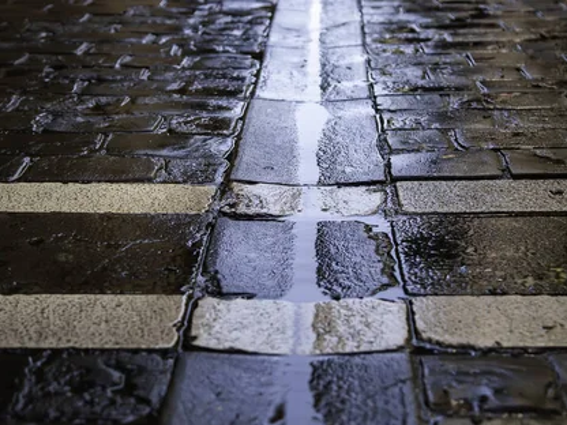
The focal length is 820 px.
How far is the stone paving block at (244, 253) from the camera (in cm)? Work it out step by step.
Endpoints: (206, 257), (294, 257)
Actual span ≈ 29.0 cm
Apparent span = 294 - 206 = 88 px
Distance = focal length × actual span / apparent span = 820 × 29.0 / 88 = 270.2 cm
